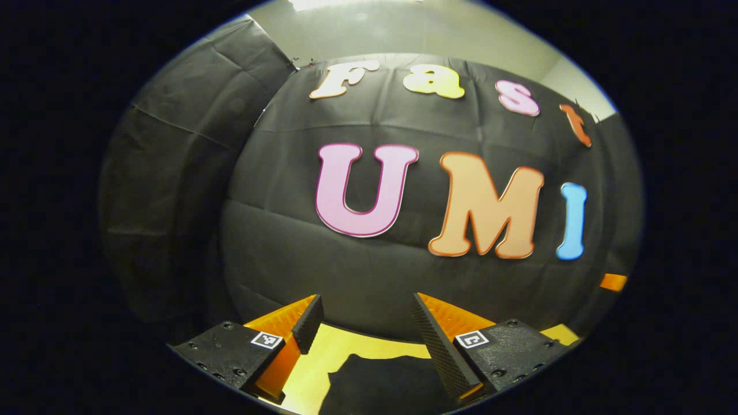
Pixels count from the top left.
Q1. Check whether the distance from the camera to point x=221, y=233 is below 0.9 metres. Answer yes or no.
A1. yes

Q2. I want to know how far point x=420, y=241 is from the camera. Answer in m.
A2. The depth is 0.42 metres.

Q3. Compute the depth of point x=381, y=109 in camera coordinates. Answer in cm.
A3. It's 52 centimetres away.

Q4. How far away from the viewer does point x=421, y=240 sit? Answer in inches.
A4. 16 inches, roughly.

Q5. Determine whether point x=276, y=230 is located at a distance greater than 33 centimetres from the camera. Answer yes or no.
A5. yes

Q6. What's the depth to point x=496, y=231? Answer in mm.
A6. 369 millimetres from the camera.

